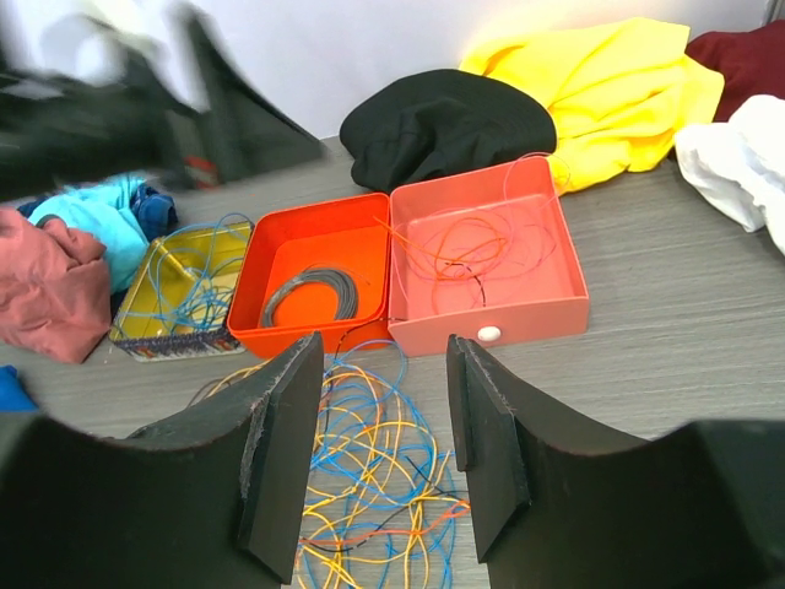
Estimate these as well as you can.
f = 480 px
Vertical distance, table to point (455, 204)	20 millimeters.
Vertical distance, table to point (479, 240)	0 millimeters.
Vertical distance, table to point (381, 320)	42 millimeters.
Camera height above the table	438 millimeters.
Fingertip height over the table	312 millimeters.
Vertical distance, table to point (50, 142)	334 millimeters.
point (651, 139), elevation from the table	43 millimeters.
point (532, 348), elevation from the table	0 millimeters.
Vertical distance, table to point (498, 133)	57 millimeters.
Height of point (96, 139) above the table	322 millimeters.
